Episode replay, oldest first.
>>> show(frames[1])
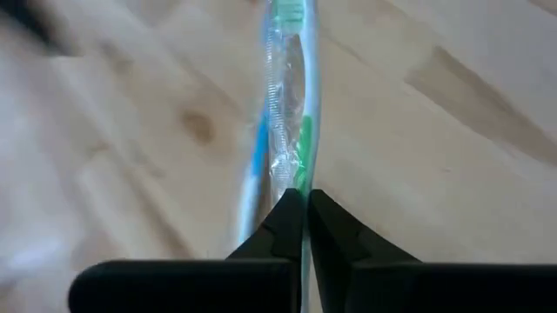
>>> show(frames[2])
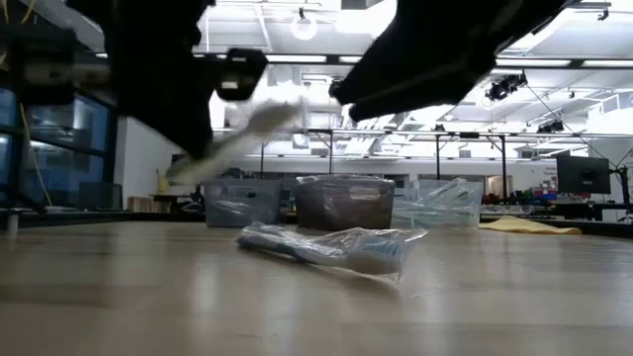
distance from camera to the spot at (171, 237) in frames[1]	203 mm
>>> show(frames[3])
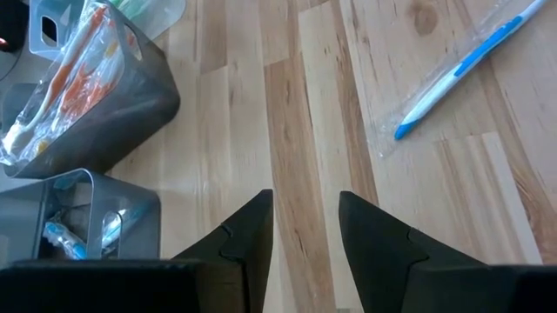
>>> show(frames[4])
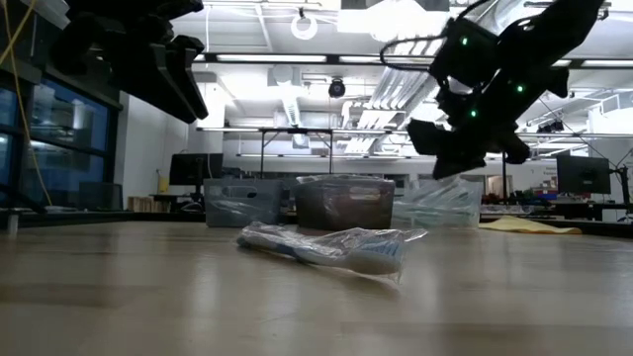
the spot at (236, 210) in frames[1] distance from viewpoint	194 mm
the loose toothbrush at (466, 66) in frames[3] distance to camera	211 mm
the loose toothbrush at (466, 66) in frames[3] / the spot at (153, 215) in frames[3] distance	317 mm
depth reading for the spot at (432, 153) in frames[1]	169 mm
